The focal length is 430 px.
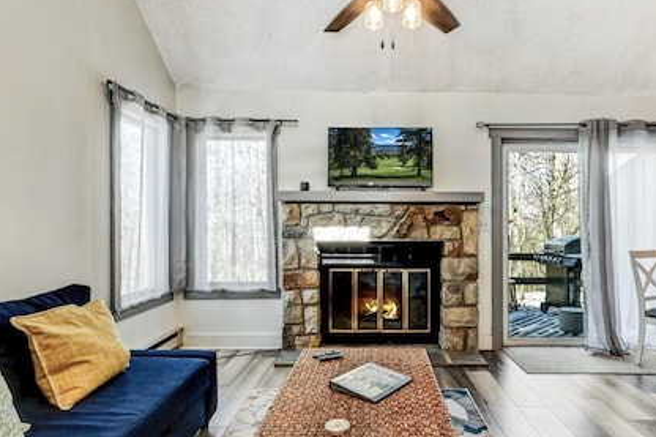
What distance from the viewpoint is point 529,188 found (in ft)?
14.0

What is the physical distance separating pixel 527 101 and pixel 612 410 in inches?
113

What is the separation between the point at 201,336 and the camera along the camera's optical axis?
434 cm

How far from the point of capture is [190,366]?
8.06ft

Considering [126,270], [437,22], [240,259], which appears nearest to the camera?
[437,22]

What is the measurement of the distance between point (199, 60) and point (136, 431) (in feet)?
10.8

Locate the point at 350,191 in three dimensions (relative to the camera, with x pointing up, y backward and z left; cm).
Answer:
(25, -400, -23)

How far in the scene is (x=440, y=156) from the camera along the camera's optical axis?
4208 mm

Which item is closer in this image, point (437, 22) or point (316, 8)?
point (437, 22)

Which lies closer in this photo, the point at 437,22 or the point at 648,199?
the point at 437,22

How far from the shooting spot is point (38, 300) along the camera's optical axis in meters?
2.33

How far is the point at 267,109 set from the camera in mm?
4348

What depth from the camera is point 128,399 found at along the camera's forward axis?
6.62ft

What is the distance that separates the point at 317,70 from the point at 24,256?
274cm

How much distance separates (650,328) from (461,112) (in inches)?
111

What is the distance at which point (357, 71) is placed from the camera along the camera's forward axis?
4115mm

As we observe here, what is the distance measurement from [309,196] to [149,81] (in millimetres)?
1648

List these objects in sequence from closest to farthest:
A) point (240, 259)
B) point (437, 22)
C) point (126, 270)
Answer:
point (437, 22) → point (126, 270) → point (240, 259)

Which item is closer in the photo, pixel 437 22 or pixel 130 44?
pixel 437 22

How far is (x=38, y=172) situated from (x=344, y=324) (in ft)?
8.63

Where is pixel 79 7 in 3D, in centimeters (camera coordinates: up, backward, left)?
(135, -300, 156)

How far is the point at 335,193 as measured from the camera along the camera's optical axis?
157 inches

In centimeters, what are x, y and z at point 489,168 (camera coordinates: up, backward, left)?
(50, -416, -163)
